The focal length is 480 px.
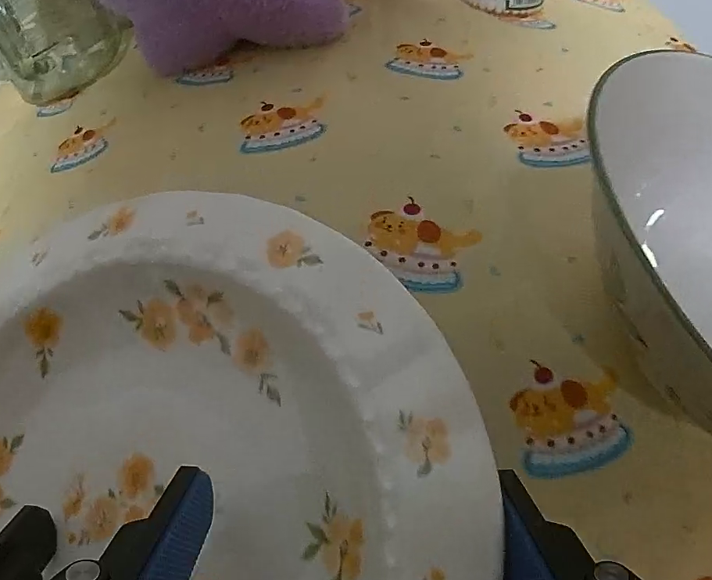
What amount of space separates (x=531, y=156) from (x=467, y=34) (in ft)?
0.325

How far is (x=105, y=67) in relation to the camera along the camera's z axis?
0.260m

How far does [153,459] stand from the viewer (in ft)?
0.422

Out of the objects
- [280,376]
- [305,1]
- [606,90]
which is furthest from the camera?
[305,1]

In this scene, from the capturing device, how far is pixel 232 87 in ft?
0.742

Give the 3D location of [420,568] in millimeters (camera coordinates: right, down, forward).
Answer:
(14, 56, 85)

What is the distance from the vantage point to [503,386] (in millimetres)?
137

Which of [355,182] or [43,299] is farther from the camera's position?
[355,182]

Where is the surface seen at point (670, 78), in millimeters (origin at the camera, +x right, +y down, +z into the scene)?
(91, -65, 109)

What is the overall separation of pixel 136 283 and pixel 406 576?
0.112m

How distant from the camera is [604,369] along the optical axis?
0.445 ft

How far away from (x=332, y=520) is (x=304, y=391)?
34mm

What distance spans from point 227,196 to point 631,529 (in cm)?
15.8

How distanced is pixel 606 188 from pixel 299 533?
11.0 centimetres

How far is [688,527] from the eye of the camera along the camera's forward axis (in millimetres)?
107

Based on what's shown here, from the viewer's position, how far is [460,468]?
0.314 feet

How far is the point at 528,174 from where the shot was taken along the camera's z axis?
17.7cm

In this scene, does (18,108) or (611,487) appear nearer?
(611,487)

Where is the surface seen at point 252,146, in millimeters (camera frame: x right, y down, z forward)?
(-44, -63, 200)

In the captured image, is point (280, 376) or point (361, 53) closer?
point (280, 376)

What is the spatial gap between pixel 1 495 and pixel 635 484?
0.680 ft

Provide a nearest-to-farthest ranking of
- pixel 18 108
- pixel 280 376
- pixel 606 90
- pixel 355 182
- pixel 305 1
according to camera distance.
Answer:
pixel 606 90
pixel 280 376
pixel 355 182
pixel 305 1
pixel 18 108

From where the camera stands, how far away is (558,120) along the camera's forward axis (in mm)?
192
